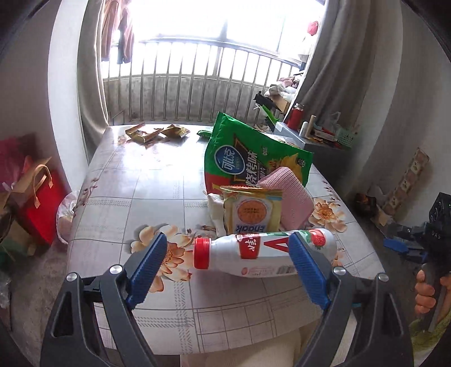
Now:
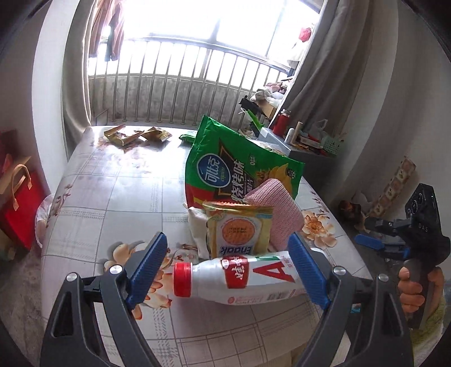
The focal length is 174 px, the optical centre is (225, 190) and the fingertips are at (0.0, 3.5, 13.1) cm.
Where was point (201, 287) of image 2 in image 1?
[218, 259]
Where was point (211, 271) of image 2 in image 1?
[227, 245]
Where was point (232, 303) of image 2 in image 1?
[245, 274]
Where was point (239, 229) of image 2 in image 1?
[253, 209]
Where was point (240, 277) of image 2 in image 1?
[252, 249]
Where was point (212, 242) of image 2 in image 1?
[228, 221]
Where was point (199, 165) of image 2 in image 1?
[216, 155]
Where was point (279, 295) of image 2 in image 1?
[288, 269]
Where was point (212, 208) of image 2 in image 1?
[228, 191]
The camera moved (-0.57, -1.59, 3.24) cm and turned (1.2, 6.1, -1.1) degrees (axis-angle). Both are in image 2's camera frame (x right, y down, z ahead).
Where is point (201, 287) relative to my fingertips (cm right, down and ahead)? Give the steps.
Same point in image 1: (218, 259)
Lens distortion: too large to triangulate
Estimated depth ~ 15.7 cm
Right of the camera ~ -2.4 cm
Down from the camera ~ 10.0 cm
Offset = (right, down, depth) - fingertips = (-2.4, 10.0, 15.7) - (0.0, 3.5, 13.1) = (-2.4, 6.5, 2.6) cm
Would closing now pinch that exact spot? no
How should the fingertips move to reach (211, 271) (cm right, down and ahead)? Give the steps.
Same point in image 1: (227, 245)
Lens distortion: too large to triangulate
Estimated depth ~ 16.5 cm
Right of the camera ~ -1.4 cm
Down from the camera ~ 8.4 cm
Offset = (right, down, depth) - fingertips = (-1.4, 8.4, 16.5) - (0.0, 3.5, 13.1) = (-1.4, 4.9, 3.4) cm
Would closing now pinch that exact spot? no
